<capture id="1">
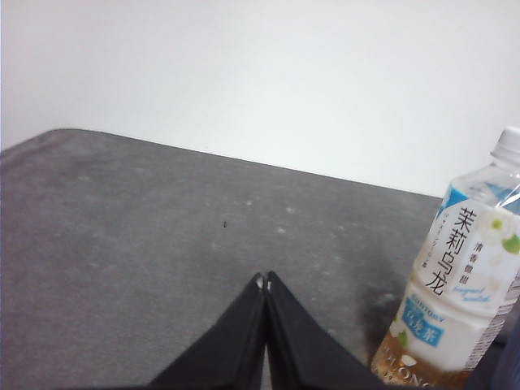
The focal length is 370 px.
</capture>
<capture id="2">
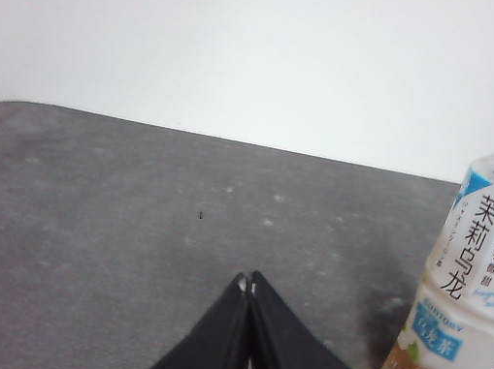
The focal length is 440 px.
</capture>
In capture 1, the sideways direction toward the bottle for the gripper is right.
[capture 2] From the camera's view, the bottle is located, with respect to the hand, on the right.
